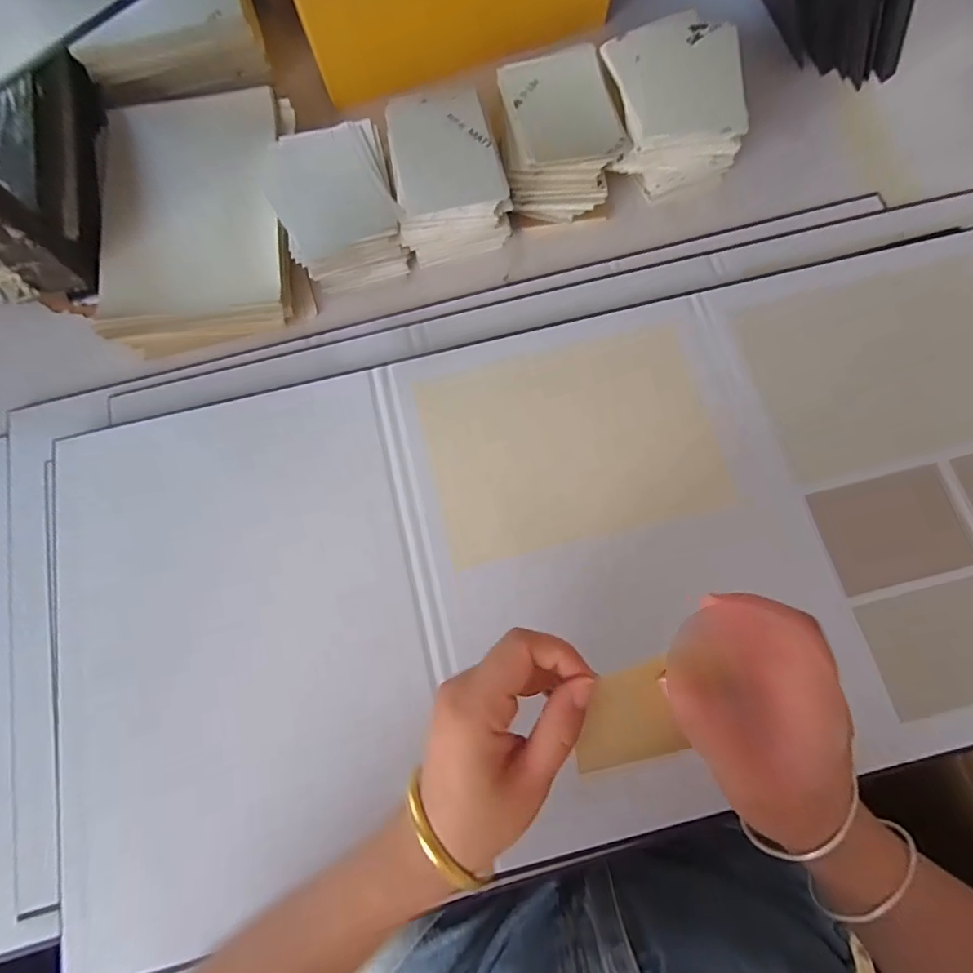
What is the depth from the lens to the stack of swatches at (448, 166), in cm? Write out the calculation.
Edge pixels: (435, 91), (459, 261)
Physical span across the view ~ 15.2 cm
Apparent span = sqrt((459 - 435)**2 + (261 - 91)**2) = 172 px
Focal length ~ 500 px
Distance = focal length * physical span / apparent span = 500 * 15.2 / 172 = 44.2 cm
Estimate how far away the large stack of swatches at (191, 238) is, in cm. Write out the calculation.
Edge pixels: (205, 95), (203, 348)
Physical span across the view ~ 23.6 cm
Apparent span = sqrt((205 - 203)**2 + (348 - 95)**2) = 253 px
Distance = focal length * physical span / apparent span = 500 * 23.6 / 253 = 46.6 cm
